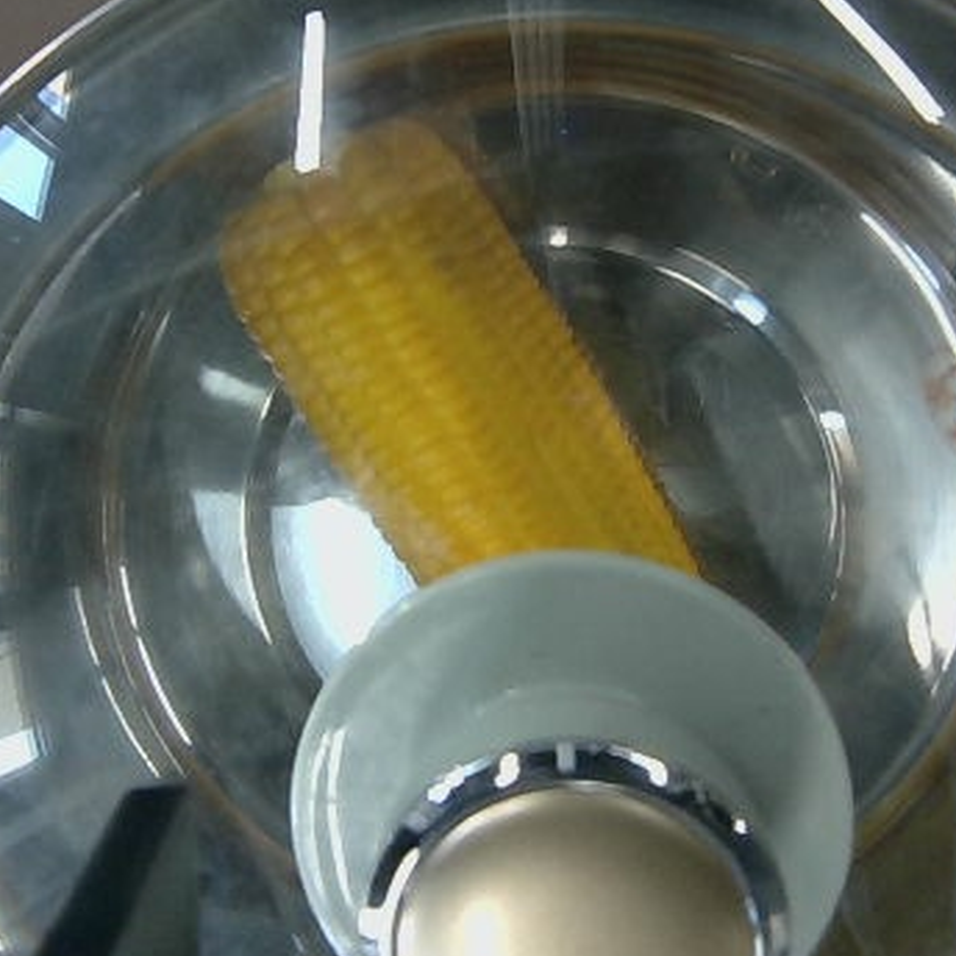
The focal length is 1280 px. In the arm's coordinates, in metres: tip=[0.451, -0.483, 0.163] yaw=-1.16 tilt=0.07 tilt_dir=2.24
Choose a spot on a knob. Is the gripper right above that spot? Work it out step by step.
Knob: at (573, 921)
Spot straight below the gripper: (567, 807)
Gap right in the picture ≈ 0.000 m
Gap up in the picture ≈ 0.000 m
Picture right, in the arm's axes = (cos(yaw), sin(yaw)) = (cos(-1.16), sin(-1.16)) = (0.399, -0.917)
Picture up, in the arm's axes = (-sin(yaw), cos(yaw)) = (0.917, 0.399)
Move = gap right · picture right + gap up · picture up = 0.000 · (0.399, -0.917) + 0.000 · (0.917, 0.399) = (0.000, 0.000) m
Target = tip + move = (0.451, -0.483) + (0.000, 0.000) = (0.451, -0.483) m
Distance to move = √(0.000² + 0.000²) = 0.000 m
Lined up (within 0.02 m)? 0.000 < 0.02, so yes
